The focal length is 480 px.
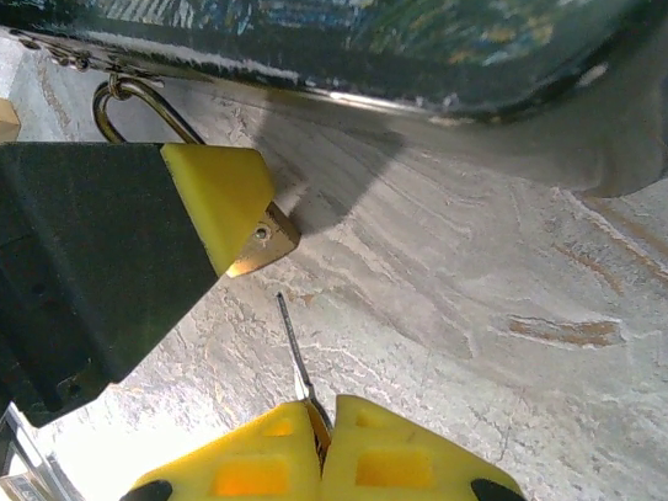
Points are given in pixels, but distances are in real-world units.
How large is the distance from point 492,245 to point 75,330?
10.5 centimetres

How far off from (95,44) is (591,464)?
0.135m

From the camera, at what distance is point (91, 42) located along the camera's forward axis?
0.269 feet

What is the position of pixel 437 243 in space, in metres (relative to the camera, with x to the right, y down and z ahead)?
(0.029, -0.002, 0.134)

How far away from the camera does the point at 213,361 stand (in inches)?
7.41

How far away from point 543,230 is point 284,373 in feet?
0.314

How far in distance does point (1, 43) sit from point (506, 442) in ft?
1.297

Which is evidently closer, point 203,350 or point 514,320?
point 514,320

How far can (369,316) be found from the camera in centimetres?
14.7

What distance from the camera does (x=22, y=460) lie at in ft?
0.965

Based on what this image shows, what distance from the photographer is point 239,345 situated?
18.0 centimetres

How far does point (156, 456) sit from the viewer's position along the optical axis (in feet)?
0.685

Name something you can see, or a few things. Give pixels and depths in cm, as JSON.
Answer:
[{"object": "key", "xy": [293, 341], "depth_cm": 16.3}, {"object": "padlock", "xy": [268, 235], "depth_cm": 15.2}, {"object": "marbled worktop", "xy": [511, 296], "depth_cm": 12.3}, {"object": "painted box", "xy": [412, 10], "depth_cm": 4.4}]

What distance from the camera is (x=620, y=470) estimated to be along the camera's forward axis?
108 millimetres

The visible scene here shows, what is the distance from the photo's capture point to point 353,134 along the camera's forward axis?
5.96 inches

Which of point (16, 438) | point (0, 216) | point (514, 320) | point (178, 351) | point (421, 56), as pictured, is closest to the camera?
point (421, 56)

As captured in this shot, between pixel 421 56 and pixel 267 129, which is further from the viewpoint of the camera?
pixel 267 129

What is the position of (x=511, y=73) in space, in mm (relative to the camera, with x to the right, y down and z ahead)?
(15, -15, 40)
